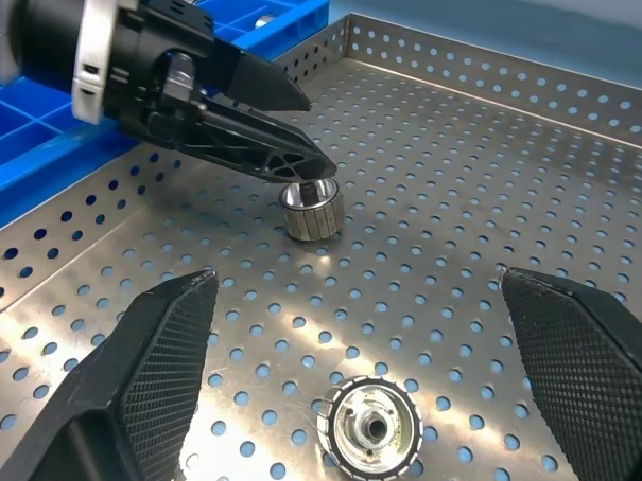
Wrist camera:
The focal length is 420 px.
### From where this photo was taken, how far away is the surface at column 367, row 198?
Looks like 28.9 centimeters.

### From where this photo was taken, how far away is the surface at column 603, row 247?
Looks like 26.9 centimeters.

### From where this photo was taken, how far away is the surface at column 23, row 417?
Looks like 18.7 centimeters.

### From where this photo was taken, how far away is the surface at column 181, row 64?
Looks like 17.6 centimeters.

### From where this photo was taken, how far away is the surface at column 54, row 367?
Looks like 20.2 centimeters.

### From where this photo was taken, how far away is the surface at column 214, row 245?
Looks like 25.6 centimeters.

